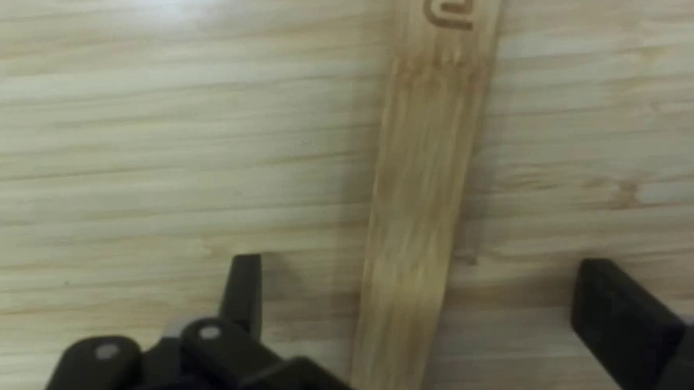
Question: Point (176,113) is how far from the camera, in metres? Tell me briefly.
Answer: Close to 0.148 meters.

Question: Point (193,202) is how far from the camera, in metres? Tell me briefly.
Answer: Close to 0.154 meters.

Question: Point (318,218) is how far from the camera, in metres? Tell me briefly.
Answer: Close to 0.156 meters.

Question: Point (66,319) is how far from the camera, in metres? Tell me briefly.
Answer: Close to 0.164 meters.

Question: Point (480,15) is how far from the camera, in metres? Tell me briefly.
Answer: Close to 0.132 meters.

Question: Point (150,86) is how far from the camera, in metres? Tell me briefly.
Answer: Close to 0.146 meters.

